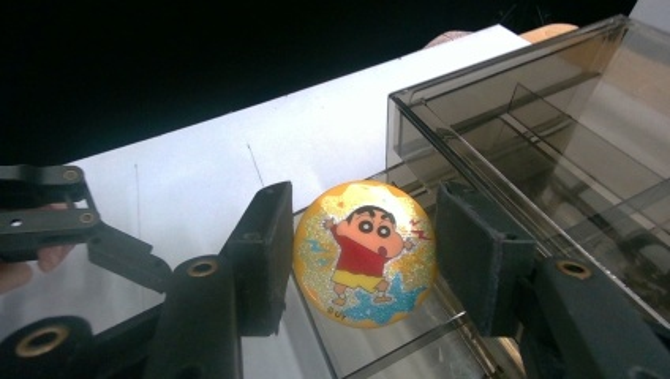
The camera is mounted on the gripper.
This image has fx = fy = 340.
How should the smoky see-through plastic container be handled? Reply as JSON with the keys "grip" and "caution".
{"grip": "hold it by its outer walls and keep it level", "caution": "avoid squeezing or knocking it, as hard clear plastic can scratch or crack"}
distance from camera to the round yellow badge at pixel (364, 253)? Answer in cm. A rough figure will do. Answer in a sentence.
The depth is 8 cm.
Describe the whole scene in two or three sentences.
Two dark gripper jaws are on either side of a round, glittery item with a cartoon child in a red top and yellow shorts on it. Behind it are a white surface and a tinted see-through container on the right. The background at the top is mostly black, and part of a hand shows at the left edge beside more dark linkage parts.
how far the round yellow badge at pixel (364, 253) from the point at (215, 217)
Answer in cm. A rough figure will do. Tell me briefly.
Just about 19 cm.
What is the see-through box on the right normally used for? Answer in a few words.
Storing and sorting small items
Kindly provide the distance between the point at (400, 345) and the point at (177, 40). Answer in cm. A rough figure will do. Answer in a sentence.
It comes to 62 cm.
